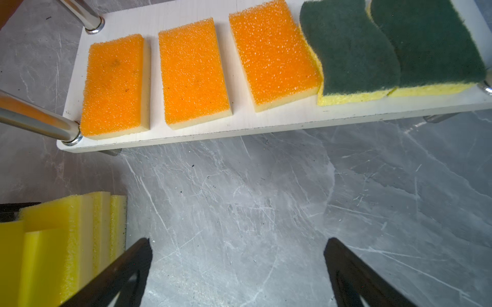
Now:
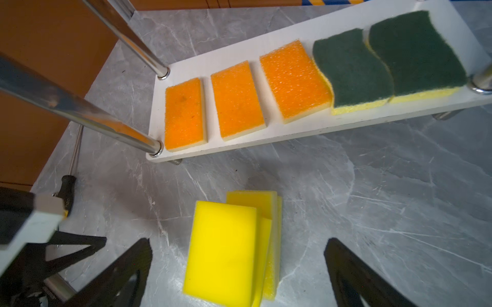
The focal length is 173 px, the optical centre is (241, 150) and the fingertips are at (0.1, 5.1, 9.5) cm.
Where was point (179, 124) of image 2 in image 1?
[106, 100]
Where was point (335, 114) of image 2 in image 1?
[322, 105]
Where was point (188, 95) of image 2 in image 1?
[123, 58]
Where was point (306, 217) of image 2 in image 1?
[274, 230]
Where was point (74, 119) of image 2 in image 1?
out of view
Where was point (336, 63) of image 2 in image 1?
[329, 34]
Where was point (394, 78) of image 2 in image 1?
[401, 63]
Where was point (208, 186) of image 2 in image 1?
[155, 185]
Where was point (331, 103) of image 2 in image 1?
[319, 89]
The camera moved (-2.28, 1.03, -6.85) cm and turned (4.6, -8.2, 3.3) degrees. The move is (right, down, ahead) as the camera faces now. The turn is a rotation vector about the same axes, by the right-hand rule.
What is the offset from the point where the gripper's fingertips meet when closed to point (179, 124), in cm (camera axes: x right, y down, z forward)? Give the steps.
Same point in image 1: (106, 100)
Lens distortion: small
With the camera's turn undone = (106, 100) rotated by (-4.6, 8.2, -3.3) degrees = (142, 125)
Parallax in x = 142 − 179 = -37 px
Pixels from centre = 142 − 241 = -99 px
Depth = (focal length × move right − pixels from centre × move ahead) / parallax = (173 × (-2.28) − (-99) × (-6.85)) / (-37) = (-394.44 − 678.15) / (-37) = -1072.59 / (-37) = 29.0 cm
Right of the camera ≈ -10.3 cm
Down from the camera ≈ -4.0 cm
From the fingertips = (right, down, depth) − fingertips = (-10.3, -4.0, 29.0) − (0.1, 5.1, 9.5) = (-10.4, -9.1, 19.5) cm
Between the fingers? no
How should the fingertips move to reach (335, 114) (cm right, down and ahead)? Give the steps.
Same point in image 1: (322, 105)
Lens distortion: small
With the camera's turn undone = (322, 105) rotated by (-4.6, 8.2, -3.3) degrees = (350, 111)
Parallax in x = 350 − 335 = 15 px
Pixels from centre = 350 − 241 = 109 px
Depth = (focal length × move right − pixels from centre × move ahead) / parallax = (173 × (-2.28) − 109 × (-6.85)) / 15 = (-394.44 − (-746.65)) / 15 = 352.21 / 15 = 23.5 cm
Right of the camera ≈ 12.9 cm
Down from the camera ≈ -4.6 cm
From the fingertips = (right, down, depth) − fingertips = (12.9, -4.6, 23.5) − (0.1, 5.1, 9.5) = (12.8, -9.7, 14.0) cm
Between the fingers? no
